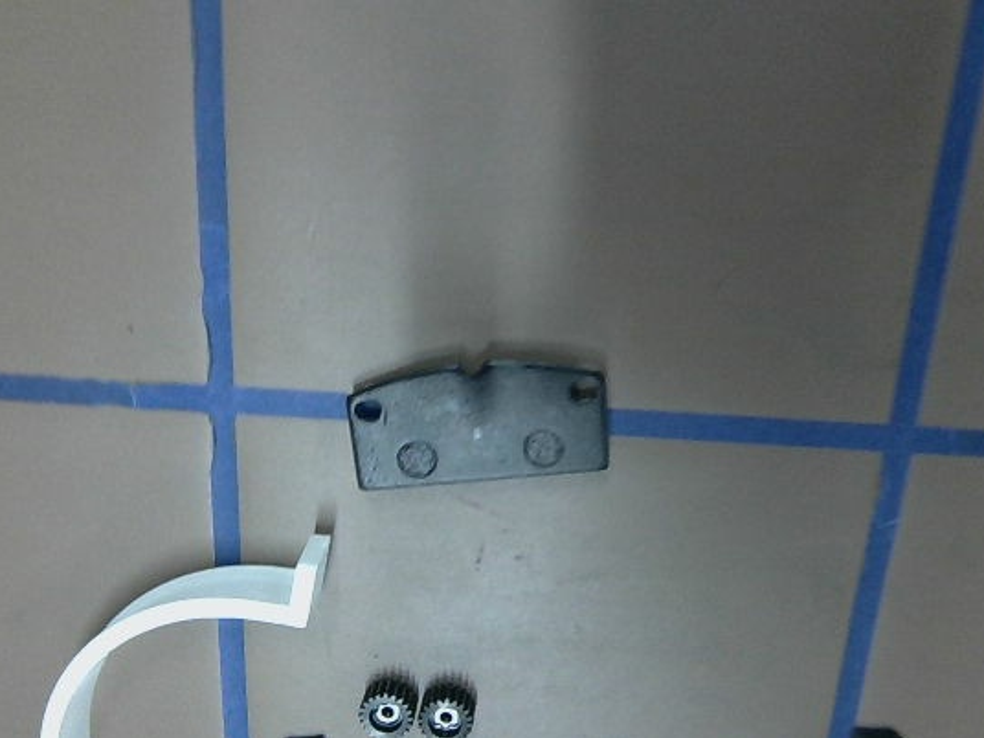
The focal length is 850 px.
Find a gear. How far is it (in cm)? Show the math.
Location: (391, 696)
Edges: (360, 705), (415, 705)
Apparent size = 415 − 360 = 55 px
Physical size ≈ 2.1 cm
Distance from the camera = focal length × physical size / apparent size = 850 × 2.1 / 55 = 32.5 cm
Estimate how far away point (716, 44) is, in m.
0.27
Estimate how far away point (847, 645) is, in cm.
32.5
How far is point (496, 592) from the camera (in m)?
0.32
